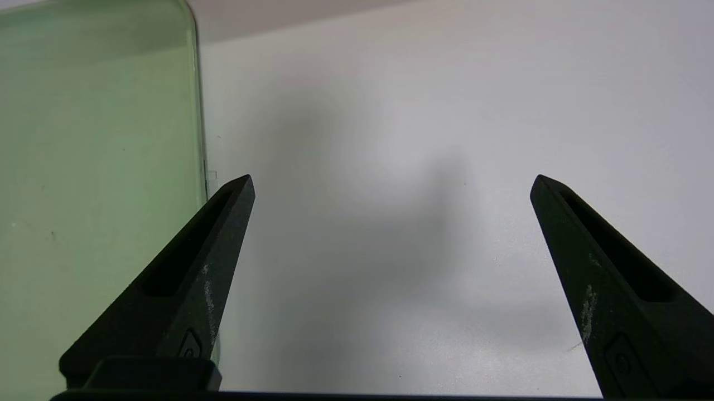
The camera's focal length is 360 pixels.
(1) What distance separates the table at column 391, row 181 from the camera?
a: 6cm
b: 41cm
c: 11cm
d: 21cm
Solution: d
(2) The table at column 391, row 181 to the point at column 690, row 33, how far?
a: 33cm
b: 57cm
c: 19cm
Solution: c
(3) Roughly how far is the point at column 573, row 39 from the point at column 483, row 210 in the actual scene?
a: 12cm
b: 19cm
Solution: a
